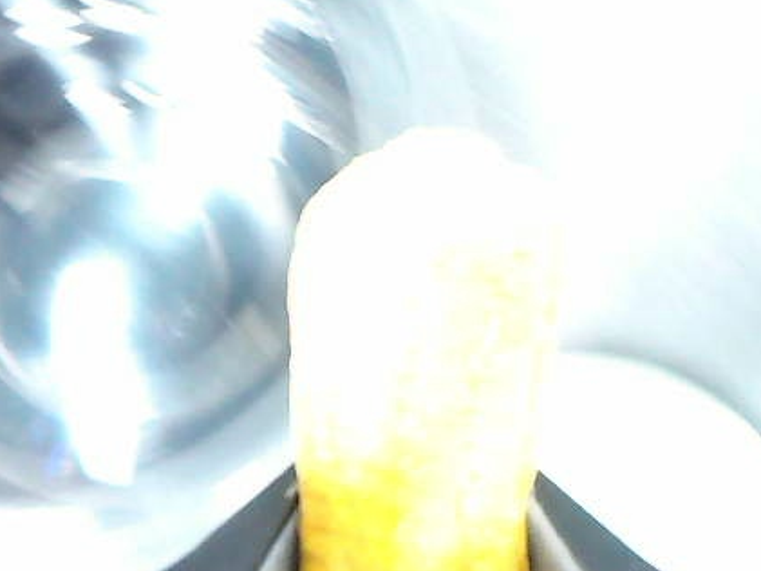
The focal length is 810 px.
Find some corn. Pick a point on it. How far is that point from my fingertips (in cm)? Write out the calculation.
Where the fingertips would meet: at (411, 480), depth ≈ 13.4 cm
Corn: at (418, 488), depth ≈ 10.1 cm
Ahead = object depth - fingertip depth = 10.1 - 13.4 = -3.3 cm
Right of the fingertips ≈ 0.1 cm
Down from the fingertips ≈ -0.5 cm
Distance = √(ahead² + right² + down²) = √((-3.3)² + 0.1² + (-0.5)²) = 3.3 cm
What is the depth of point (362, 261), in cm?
10.0
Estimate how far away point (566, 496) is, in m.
0.117
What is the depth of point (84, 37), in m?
0.318
